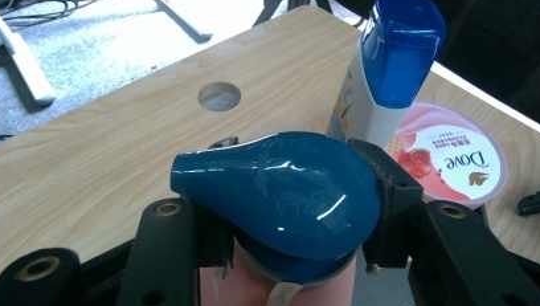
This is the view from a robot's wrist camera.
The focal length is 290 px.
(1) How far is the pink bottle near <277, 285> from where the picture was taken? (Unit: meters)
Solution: About 0.086 m from the camera.
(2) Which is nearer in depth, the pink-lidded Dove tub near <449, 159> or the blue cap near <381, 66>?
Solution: The blue cap, it seems.
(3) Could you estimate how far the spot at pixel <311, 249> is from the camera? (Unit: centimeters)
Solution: It's about 7.1 cm away.
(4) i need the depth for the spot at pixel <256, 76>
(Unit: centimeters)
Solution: The camera is 35.9 cm from the spot at pixel <256, 76>.
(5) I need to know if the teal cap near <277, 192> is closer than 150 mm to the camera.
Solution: Yep
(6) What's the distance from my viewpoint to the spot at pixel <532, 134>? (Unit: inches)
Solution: Approximately 13.1 in.
